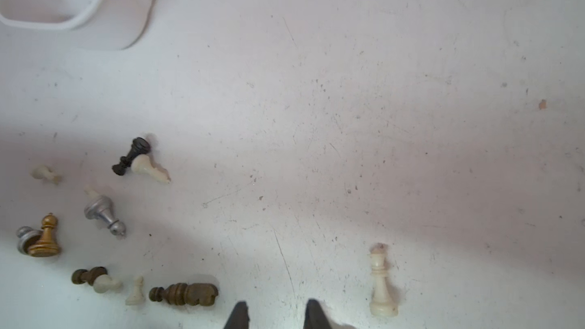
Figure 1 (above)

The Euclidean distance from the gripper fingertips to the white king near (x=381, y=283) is 0.13 m.
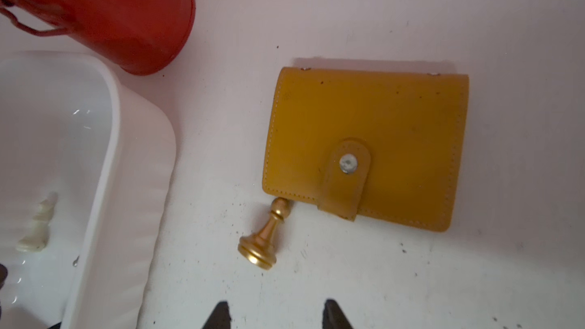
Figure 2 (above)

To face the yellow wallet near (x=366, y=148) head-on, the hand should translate 0.05 m to the right and 0.03 m up.
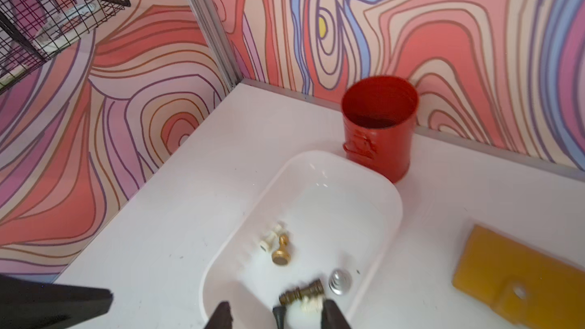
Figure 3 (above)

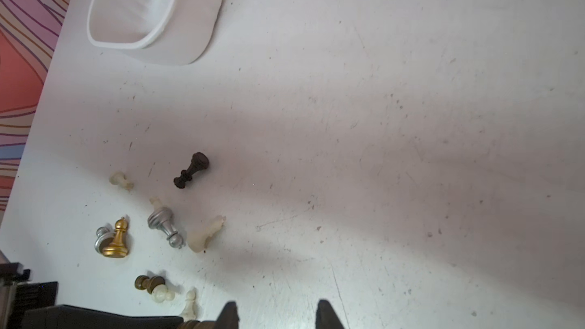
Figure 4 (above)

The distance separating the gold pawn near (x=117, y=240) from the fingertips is 0.29 m.
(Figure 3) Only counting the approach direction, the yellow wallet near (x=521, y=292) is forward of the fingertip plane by 0.13 m.
